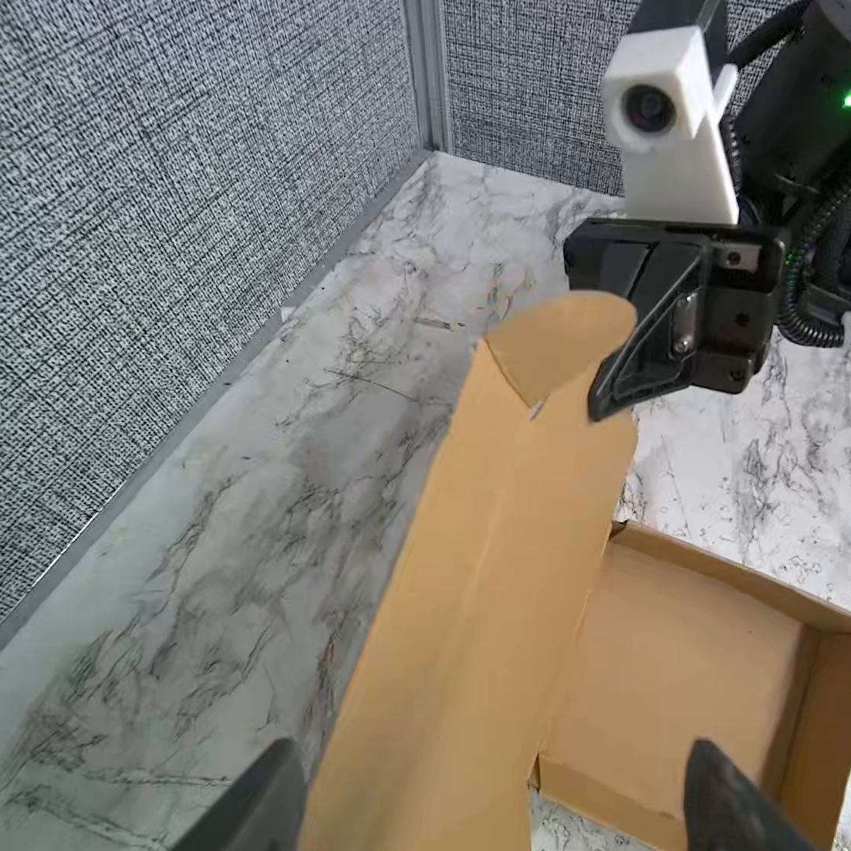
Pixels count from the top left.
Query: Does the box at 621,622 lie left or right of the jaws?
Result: right
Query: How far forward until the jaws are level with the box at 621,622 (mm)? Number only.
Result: 218
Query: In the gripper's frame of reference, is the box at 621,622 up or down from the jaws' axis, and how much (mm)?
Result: down: 165
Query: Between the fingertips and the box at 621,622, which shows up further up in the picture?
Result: the box at 621,622
